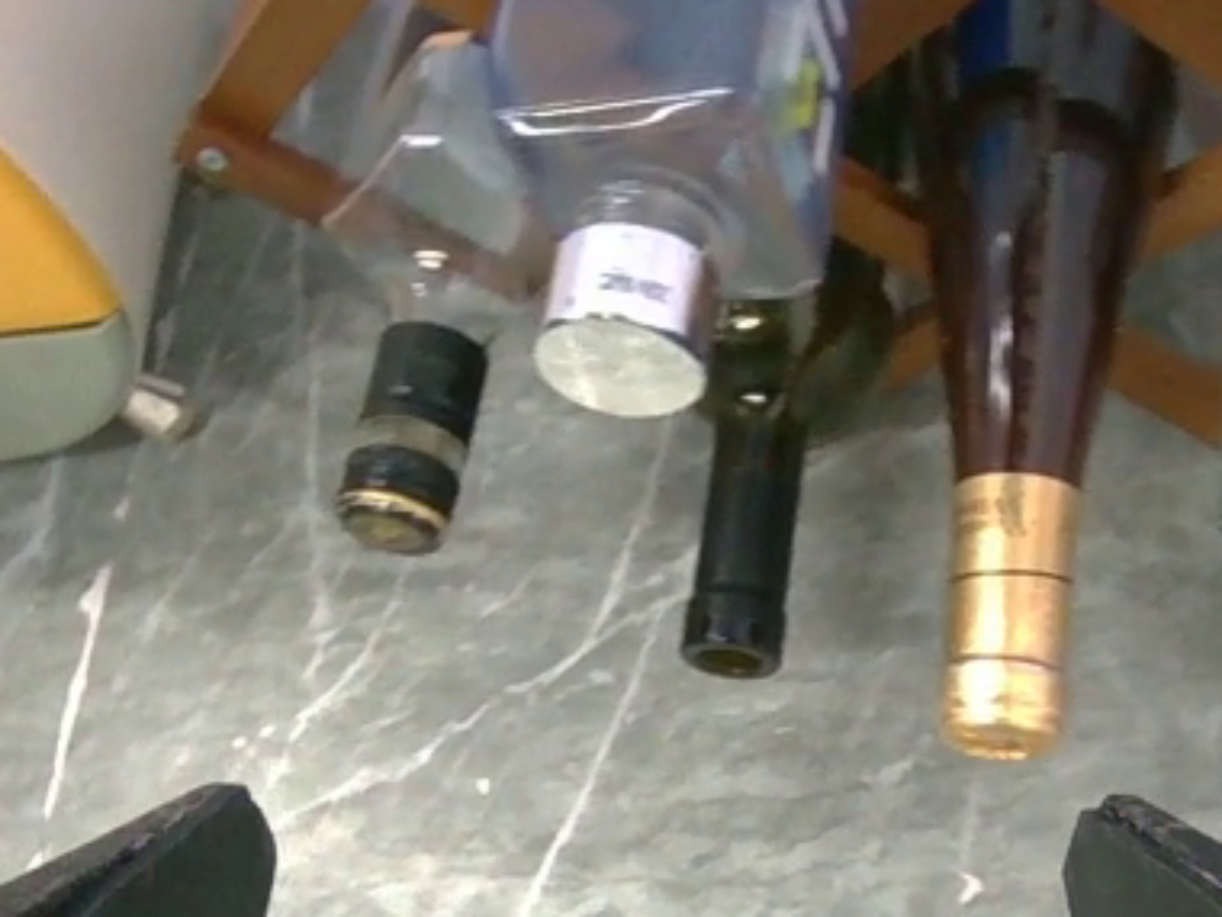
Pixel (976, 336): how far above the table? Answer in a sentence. Pixel (976, 336) is 14.8 cm above the table.
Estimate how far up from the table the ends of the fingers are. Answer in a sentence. The tool tip's height over the table is 29.4 cm.
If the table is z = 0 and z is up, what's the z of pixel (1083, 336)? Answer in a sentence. Relative to the table, the height of pixel (1083, 336) is 14.9 cm.
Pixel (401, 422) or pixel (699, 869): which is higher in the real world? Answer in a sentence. The one that's higher is pixel (401, 422).
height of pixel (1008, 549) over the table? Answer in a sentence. Relative to the table, the height of pixel (1008, 549) is 14.6 cm.
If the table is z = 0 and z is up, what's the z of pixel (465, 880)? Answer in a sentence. Pixel (465, 880) is 0.0 cm above the table.
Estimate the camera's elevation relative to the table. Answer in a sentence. The lens's height over the table is 43.6 cm.
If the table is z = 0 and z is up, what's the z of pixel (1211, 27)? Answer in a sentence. Measured up from the table, pixel (1211, 27) is at 19.3 cm.
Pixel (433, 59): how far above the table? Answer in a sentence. Pixel (433, 59) is 18.2 cm above the table.
